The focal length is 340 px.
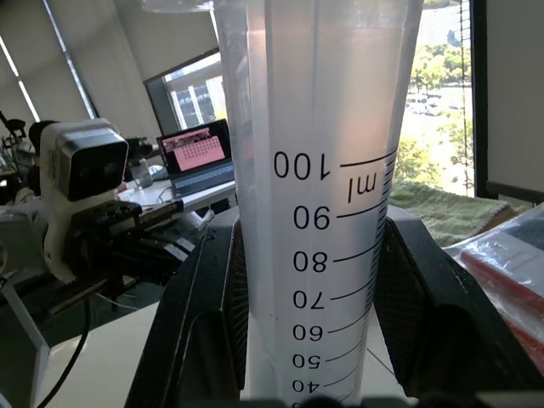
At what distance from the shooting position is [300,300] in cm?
7.5

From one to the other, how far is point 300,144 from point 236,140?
0.014 metres

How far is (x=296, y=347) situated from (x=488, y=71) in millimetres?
1003

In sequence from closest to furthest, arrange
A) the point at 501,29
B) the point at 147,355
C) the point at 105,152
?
the point at 147,355 < the point at 105,152 < the point at 501,29

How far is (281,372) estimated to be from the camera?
89 mm

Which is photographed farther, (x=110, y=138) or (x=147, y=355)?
(x=110, y=138)

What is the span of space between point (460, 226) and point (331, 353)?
23.16 inches

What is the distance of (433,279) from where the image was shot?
0.062 m

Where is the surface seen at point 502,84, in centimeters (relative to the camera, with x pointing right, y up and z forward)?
(57.3, 29.4, 81.9)

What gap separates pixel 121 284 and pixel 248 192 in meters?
0.153

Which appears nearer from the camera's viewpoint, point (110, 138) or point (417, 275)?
point (417, 275)

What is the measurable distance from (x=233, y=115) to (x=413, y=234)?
1.80 inches

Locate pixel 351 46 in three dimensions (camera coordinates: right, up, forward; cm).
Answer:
(1.4, 2.7, 5.6)

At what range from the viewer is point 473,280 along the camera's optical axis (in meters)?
0.063

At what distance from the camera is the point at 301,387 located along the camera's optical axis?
0.089 meters

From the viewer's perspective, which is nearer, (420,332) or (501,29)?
(420,332)

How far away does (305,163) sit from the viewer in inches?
2.43

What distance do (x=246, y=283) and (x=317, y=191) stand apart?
0.102 ft

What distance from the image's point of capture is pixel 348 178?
2.48 inches

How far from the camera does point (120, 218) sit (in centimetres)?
20.2

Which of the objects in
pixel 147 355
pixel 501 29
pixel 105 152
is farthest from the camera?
pixel 501 29

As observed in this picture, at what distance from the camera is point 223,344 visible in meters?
0.062

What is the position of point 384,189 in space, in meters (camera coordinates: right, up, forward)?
(0.023, 0.003, 0.068)
